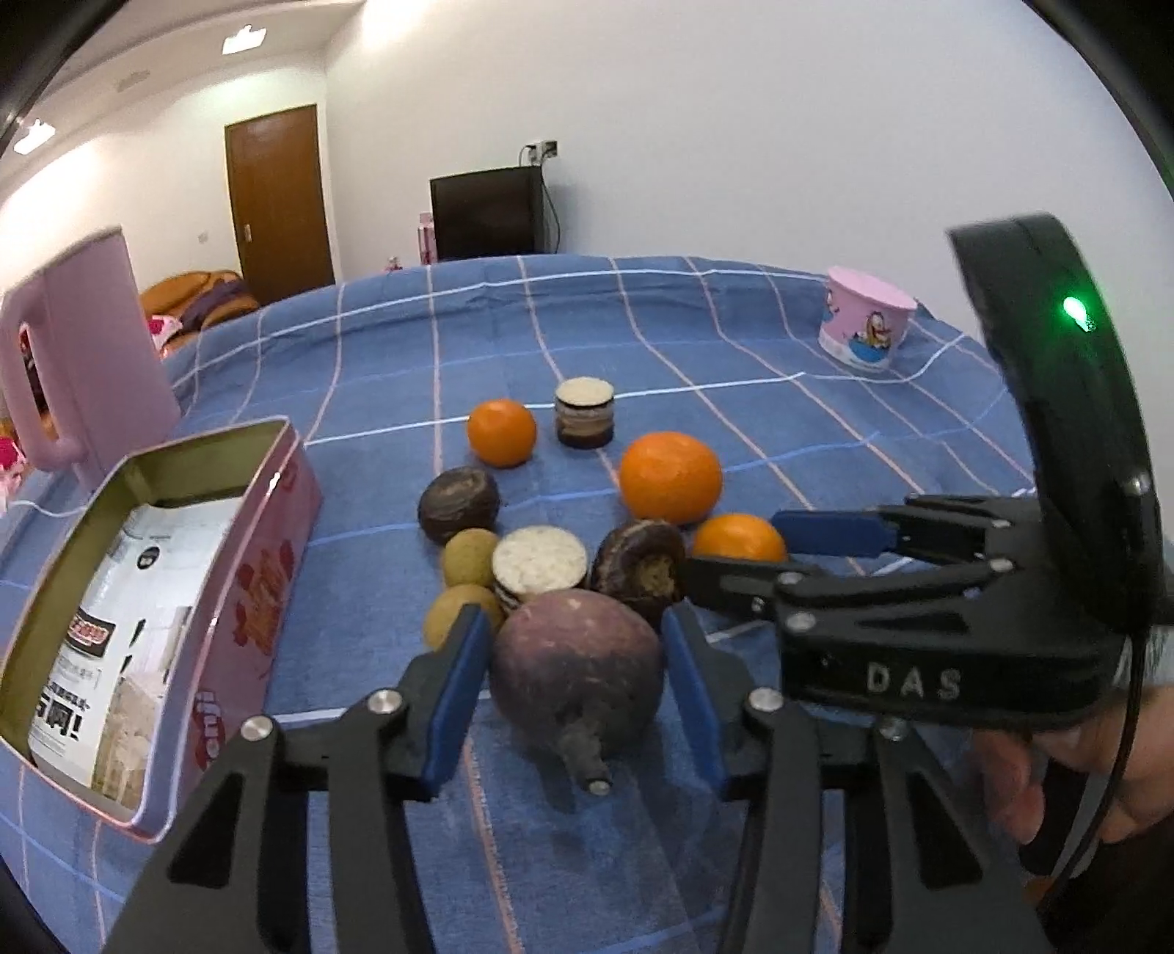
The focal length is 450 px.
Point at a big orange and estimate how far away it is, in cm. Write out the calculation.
Pixel: (670, 478)
Edges: (619, 469), (722, 485)
Size in the image = sqrt((722 - 619)**2 + (485 - 469)**2) = 104 px
Actual size ~ 4.6 cm
Depth = focal length * actual size / size in the image = 450 * 4.6 / 104 = 19.9 cm
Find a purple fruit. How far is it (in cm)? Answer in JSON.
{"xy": [577, 664], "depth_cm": 10.1}
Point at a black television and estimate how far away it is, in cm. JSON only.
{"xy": [486, 213], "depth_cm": 152.4}
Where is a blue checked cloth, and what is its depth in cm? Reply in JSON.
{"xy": [381, 365], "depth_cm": 33.9}
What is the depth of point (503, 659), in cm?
10.9
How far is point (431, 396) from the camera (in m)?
0.299
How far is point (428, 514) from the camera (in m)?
0.181
